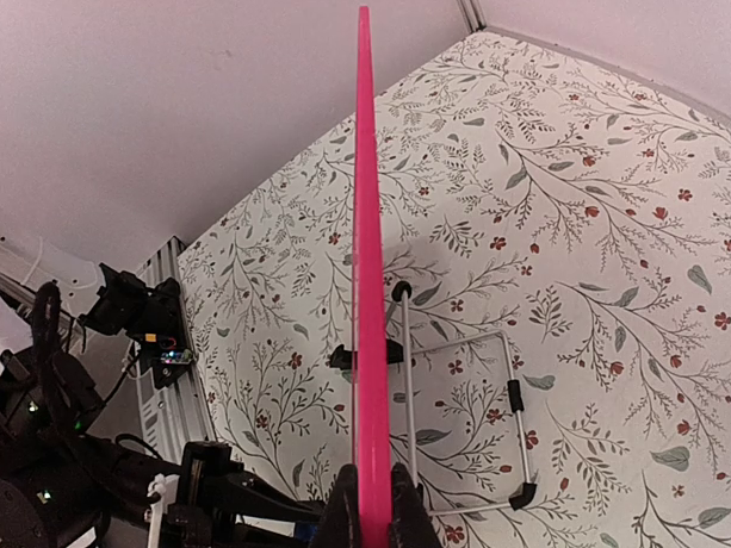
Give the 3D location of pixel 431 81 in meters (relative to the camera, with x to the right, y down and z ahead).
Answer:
(0.108, -0.319, 0.617)

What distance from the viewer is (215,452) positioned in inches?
9.56

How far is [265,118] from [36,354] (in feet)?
1.825

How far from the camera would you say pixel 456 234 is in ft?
1.412

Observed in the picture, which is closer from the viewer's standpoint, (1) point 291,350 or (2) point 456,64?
(1) point 291,350

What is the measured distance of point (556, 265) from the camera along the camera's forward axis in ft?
1.169

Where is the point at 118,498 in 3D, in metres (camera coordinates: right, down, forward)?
(-0.168, 0.153, 0.212)

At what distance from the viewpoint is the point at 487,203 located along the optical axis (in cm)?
43.3

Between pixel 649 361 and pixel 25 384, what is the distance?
19.07 inches

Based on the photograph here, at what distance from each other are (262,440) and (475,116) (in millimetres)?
490

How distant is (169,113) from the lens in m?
0.583

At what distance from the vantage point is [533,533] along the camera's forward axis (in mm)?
245

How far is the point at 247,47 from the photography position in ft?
1.881

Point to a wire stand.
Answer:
(516, 400)

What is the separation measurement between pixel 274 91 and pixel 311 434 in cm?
55.2

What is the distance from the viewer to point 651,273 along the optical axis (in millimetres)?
305

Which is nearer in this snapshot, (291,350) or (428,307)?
(428,307)

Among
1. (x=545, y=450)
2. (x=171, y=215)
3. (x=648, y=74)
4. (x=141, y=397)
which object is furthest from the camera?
(x=171, y=215)
